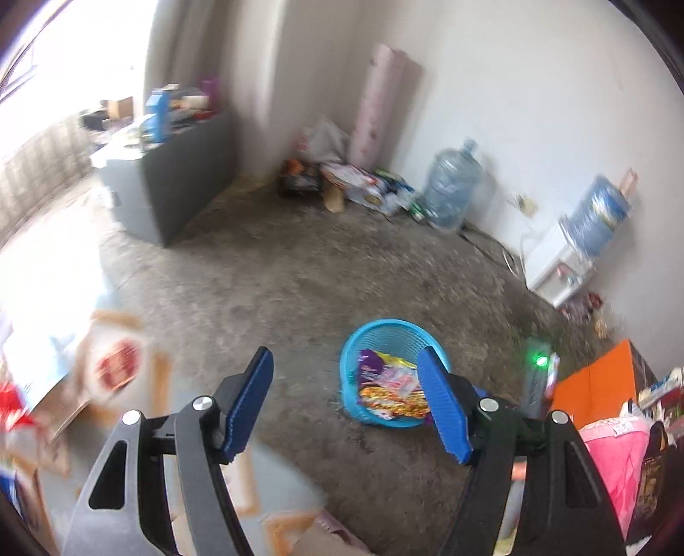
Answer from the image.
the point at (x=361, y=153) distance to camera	1.241 m
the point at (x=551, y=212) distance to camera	1.028 m
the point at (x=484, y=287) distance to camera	1.053 m
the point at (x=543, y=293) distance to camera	1.099 m
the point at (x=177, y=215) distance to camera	0.855 m
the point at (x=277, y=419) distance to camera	0.605 m
